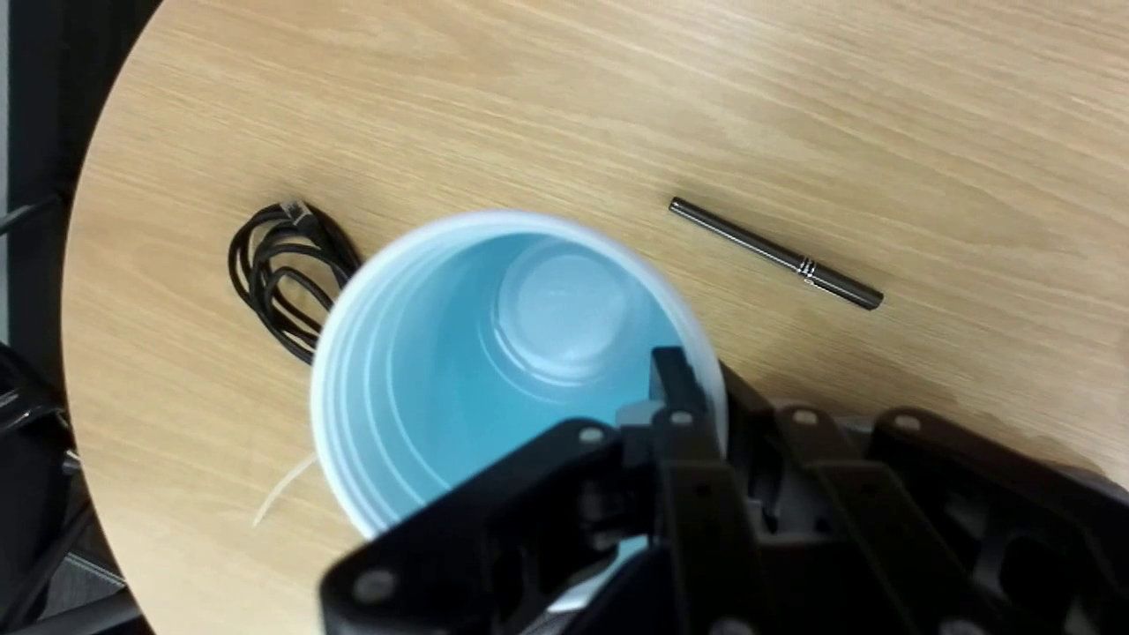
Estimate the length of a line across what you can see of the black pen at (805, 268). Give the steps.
Real size: about 13.6 cm
Edges: (671, 203), (879, 304)
Size in pixels = sqrt((879 - 671)^2 + (304 - 203)^2) = 231 px
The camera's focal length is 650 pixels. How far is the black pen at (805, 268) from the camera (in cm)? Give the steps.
Distance = focal length * real size / size in pixels = 650 * 13.6 / 231 = 38.3 cm
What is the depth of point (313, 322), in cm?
46.4
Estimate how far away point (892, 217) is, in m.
0.371
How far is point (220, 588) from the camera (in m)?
0.583
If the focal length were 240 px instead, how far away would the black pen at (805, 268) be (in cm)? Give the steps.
Distance = focal length * real size / size in pixels = 240 * 13.6 / 231 = 14.1 cm
